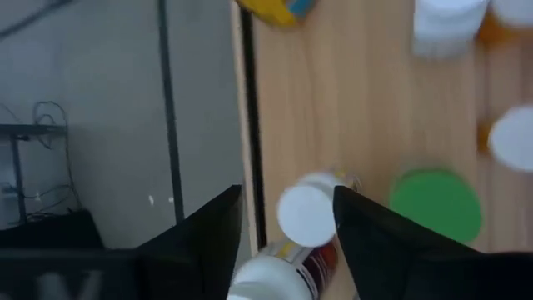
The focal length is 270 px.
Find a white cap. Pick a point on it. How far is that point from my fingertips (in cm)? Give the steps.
Where the fingertips would meet: pixel (293, 199), depth ≈ 11.0 cm
White cap: pixel (511, 132), depth ≈ 18.3 cm
Forward = object depth − fingertip depth = 18.3 − 11.0 = 7.3 cm
Right of the fingertips ≈ 15.7 cm
Down from the fingertips ≈ -3.3 cm
Total distance = √(forward² + right² + down²) = √(7.3² + 15.7² + (-3.3)²) = 17.6 cm
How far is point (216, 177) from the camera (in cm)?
138.4
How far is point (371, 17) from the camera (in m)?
0.239
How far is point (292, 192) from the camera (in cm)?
18.2
